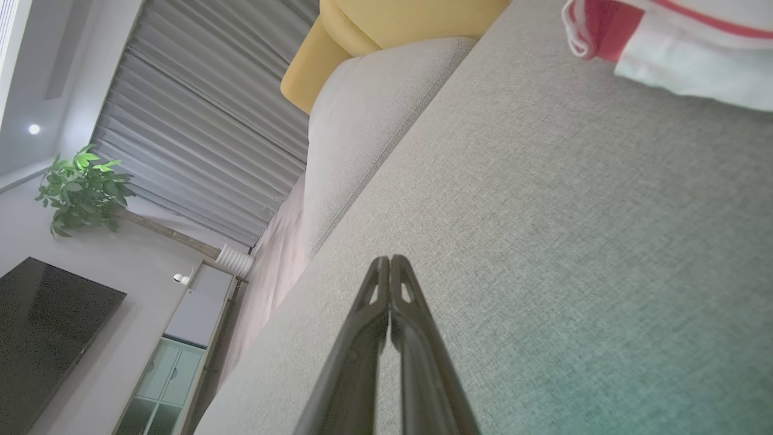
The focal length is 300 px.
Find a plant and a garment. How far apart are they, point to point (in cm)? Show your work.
Plant: pixel (82, 193), depth: about 254.1 cm
Garment: pixel (664, 41), depth: about 11.2 cm
Difference across the image: about 283.7 cm
Depth difference = 254.1 - 11.2 = 242.9 cm
Distance = sqrt(difference across the image^2 + depth difference^2) = sqrt(283.7^2 + 242.9^2) = 373.5 cm
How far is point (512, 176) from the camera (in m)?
0.183
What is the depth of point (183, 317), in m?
2.310
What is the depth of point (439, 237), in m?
0.209
